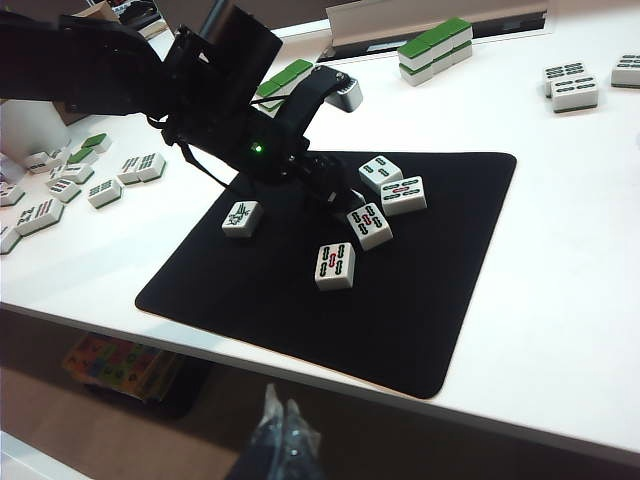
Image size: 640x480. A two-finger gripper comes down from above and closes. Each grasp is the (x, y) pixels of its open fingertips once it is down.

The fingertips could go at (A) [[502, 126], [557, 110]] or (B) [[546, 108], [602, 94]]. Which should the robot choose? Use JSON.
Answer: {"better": "B", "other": "finger_hits_object"}

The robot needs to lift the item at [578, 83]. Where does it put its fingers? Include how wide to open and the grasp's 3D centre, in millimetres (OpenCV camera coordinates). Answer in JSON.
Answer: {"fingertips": [[537, 99], [601, 85]], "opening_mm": 67, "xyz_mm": [279, -168, 525]}

